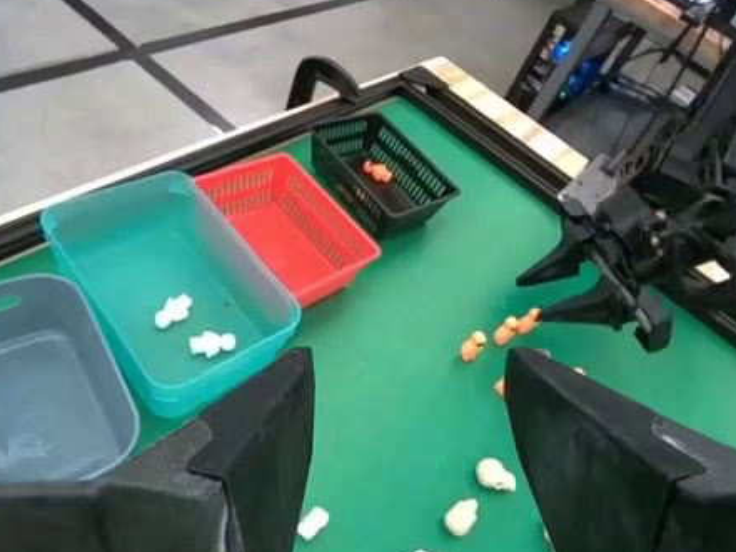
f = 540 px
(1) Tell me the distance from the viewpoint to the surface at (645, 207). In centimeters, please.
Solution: 48
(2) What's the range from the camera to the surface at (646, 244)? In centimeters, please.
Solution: 49
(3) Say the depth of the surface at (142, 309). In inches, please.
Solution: 18
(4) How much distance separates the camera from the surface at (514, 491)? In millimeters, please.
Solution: 457
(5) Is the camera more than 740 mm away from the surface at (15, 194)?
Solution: yes
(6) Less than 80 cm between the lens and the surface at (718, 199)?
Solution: yes
